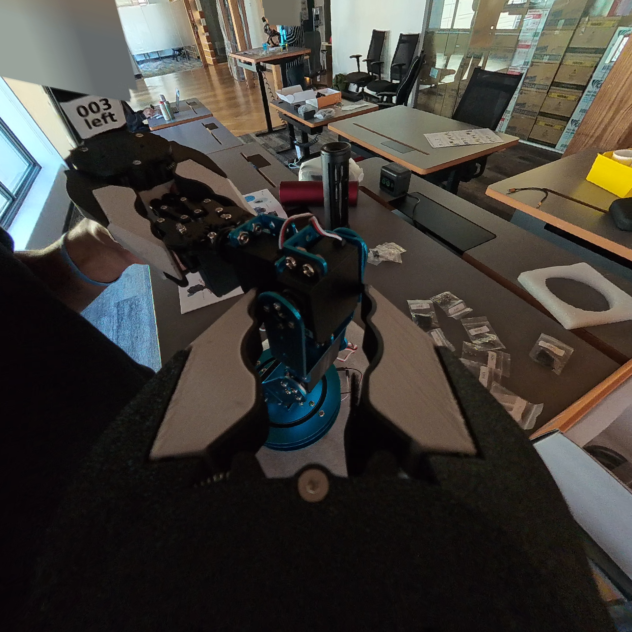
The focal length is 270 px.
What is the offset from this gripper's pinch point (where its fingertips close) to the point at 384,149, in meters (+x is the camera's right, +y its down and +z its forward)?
(0.457, -1.095, 1.617)

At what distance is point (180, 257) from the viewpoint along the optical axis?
16.8cm

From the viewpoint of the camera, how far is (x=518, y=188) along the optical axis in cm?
119.1

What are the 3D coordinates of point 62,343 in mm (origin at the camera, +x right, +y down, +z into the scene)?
(-214, 23, 224)

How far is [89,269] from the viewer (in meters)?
0.29

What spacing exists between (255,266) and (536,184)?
1581mm

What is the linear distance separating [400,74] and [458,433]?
5937 millimetres

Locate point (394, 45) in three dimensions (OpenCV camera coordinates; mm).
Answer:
(1326, -4555, 4461)

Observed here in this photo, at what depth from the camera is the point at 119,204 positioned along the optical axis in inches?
7.23

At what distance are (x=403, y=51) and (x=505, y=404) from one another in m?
5.92

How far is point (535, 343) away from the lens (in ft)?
1.27

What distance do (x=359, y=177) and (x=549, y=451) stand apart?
0.70 meters

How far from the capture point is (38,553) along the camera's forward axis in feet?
0.49

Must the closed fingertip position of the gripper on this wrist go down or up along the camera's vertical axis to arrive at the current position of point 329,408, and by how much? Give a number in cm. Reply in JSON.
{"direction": "down", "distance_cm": 11.3}

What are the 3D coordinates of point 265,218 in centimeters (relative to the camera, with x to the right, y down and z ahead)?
(-2.7, -5.2, 14.3)

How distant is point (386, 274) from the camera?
0.52 metres

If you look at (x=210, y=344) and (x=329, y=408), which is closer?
(x=210, y=344)

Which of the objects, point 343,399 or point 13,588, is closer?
point 13,588

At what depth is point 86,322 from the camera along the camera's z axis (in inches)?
10.56

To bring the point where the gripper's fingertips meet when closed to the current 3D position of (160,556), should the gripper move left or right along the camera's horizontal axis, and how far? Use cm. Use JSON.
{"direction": "left", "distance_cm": 2.4}

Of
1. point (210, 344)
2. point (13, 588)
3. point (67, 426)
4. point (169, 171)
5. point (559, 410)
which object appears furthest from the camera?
point (559, 410)

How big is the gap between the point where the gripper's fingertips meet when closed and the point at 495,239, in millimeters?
571

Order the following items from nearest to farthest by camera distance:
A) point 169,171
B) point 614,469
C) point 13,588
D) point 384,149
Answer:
point 13,588 < point 169,171 < point 614,469 < point 384,149

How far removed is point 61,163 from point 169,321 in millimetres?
4973

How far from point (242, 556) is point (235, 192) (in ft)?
0.72

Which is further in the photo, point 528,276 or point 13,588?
point 528,276

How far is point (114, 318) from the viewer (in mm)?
2036
